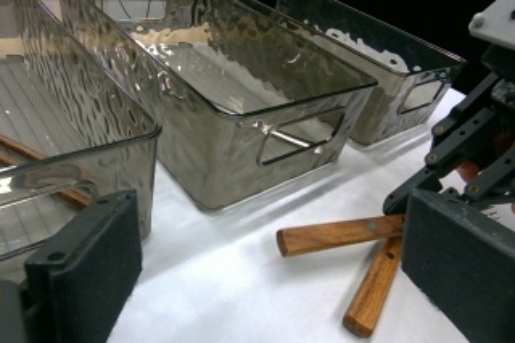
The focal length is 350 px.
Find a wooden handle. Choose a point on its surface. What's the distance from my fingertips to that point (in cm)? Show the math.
Where the fingertips would meet: at (274, 207), depth: about 11.4 cm
Wooden handle: at (361, 316), depth: about 18.6 cm
Forward = object depth - fingertip depth = 18.6 - 11.4 = 7.2 cm
Right of the fingertips: about 5.3 cm
Down from the fingertips: about 6.3 cm
Total distance = sqrt(forward^2 + right^2 + down^2) = sqrt(7.2^2 + 5.3^2 + 6.3^2) = 10.9 cm
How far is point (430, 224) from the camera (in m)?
0.084
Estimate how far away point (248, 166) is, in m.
0.222
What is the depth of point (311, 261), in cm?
22.1
